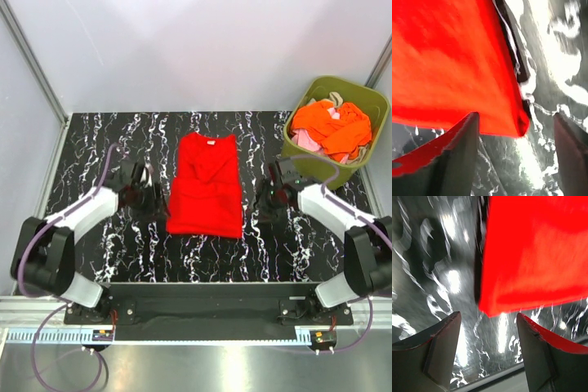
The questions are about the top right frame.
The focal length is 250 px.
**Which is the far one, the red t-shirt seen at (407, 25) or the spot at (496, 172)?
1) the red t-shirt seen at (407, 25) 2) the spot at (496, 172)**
2

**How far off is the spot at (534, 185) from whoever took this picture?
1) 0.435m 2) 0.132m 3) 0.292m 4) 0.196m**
3

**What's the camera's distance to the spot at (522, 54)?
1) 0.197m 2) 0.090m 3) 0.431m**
1

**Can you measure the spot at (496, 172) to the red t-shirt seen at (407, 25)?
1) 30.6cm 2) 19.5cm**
2

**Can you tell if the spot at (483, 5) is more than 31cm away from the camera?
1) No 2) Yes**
1

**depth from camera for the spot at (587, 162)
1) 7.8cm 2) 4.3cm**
1

